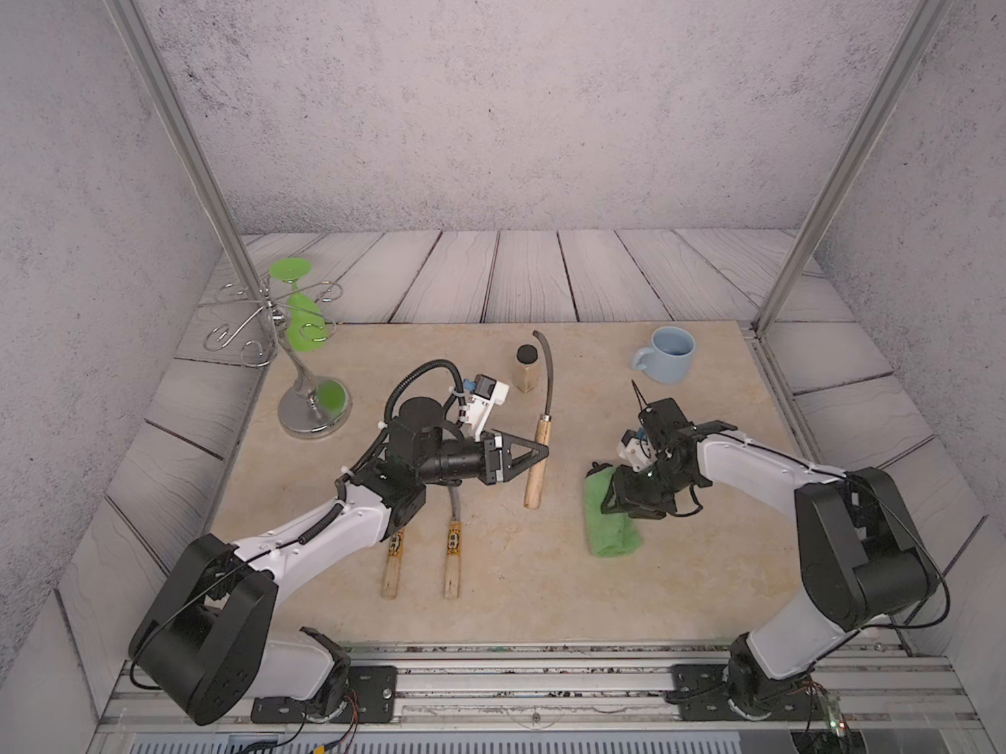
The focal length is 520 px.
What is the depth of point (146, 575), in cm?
81.9
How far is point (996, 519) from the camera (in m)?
0.70
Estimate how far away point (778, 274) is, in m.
1.16
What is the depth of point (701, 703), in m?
0.73
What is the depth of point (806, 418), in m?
1.12
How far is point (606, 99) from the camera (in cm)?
88.5
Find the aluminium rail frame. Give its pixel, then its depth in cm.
(484, 694), 75.7 cm
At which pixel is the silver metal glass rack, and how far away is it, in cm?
(311, 406), 107.0 cm
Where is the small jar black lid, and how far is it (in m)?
(525, 360), 1.051 m
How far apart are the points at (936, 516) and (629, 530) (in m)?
0.46
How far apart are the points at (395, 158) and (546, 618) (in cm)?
84.5
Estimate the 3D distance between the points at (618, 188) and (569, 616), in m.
0.78
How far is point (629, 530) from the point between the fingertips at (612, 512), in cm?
4.2
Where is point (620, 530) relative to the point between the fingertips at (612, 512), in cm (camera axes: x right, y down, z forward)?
0.1, 1.5, -5.4
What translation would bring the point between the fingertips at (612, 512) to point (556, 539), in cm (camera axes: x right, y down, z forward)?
-9.8, 4.7, -0.1
